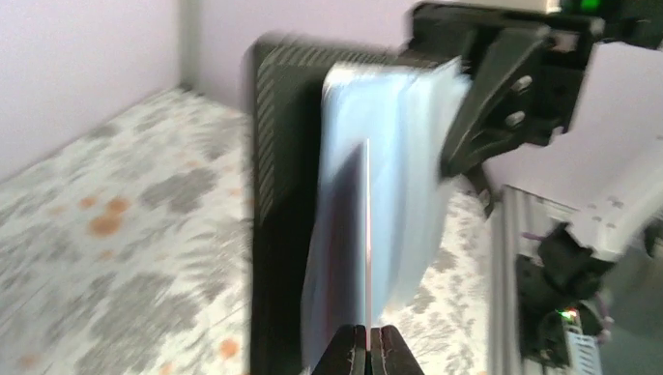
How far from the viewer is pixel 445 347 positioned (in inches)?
21.06

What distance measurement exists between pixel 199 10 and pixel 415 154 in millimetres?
835

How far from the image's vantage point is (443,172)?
17.9 centimetres

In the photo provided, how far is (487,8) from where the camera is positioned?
0.221 m

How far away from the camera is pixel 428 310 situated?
57.7cm

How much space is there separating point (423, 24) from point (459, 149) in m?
0.085

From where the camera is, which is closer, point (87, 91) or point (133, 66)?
point (87, 91)

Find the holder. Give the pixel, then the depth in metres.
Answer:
(282, 208), 0.121 metres

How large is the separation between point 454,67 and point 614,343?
62.6cm

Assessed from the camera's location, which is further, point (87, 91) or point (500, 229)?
point (500, 229)

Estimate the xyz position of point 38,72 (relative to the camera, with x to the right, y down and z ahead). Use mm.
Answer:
(-401, -158, 602)

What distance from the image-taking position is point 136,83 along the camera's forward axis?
80.6 centimetres

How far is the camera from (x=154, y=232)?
1.933 ft

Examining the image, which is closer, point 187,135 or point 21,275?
point 21,275

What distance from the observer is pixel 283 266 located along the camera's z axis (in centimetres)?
12.6

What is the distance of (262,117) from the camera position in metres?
0.109

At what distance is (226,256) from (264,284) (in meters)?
0.478

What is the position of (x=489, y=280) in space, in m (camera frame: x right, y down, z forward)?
(0.251, 0.148, 0.644)
